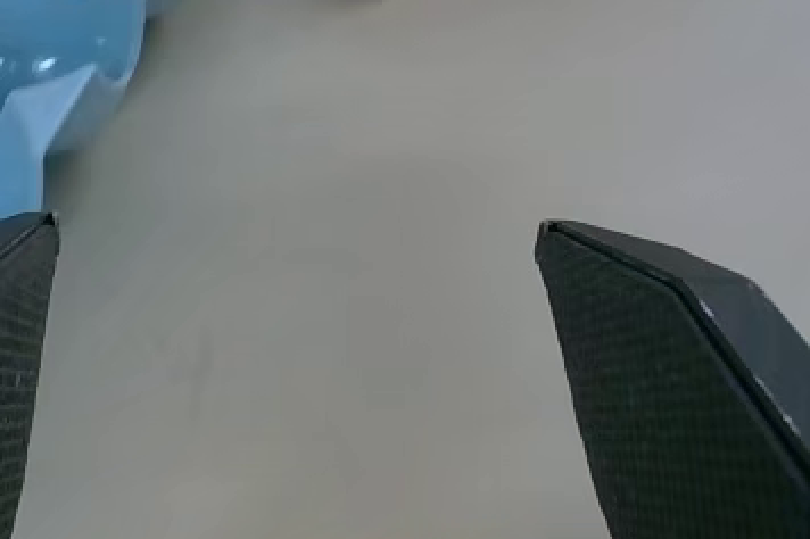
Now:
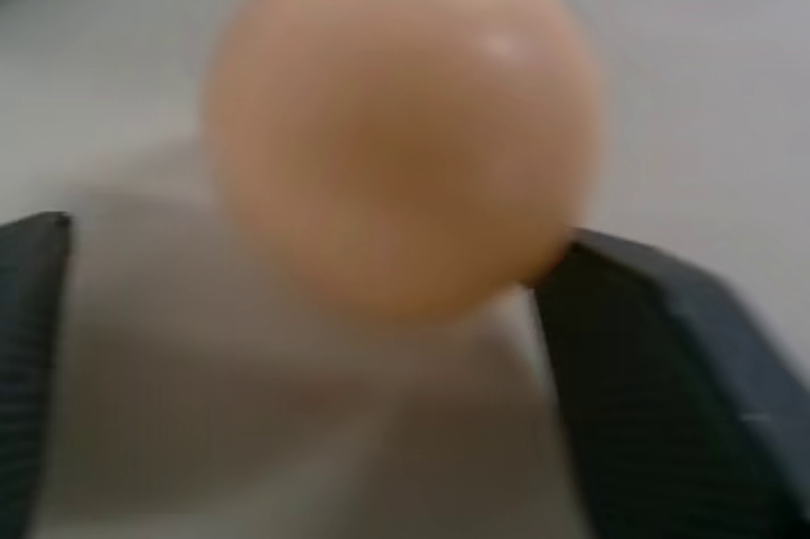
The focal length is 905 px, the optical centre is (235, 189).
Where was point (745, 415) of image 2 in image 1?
on the gripper
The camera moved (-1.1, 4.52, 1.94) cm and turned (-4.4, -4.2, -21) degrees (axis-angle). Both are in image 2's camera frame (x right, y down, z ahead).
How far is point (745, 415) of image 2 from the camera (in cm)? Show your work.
Match in image 1: it moves with the camera, so can't triangulate
Depth ≈ 6.5 cm
